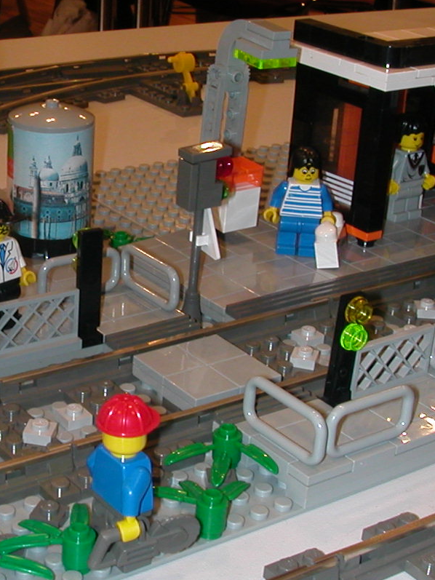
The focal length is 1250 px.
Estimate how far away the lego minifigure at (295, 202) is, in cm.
47.3
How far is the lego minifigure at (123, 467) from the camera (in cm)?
29.4
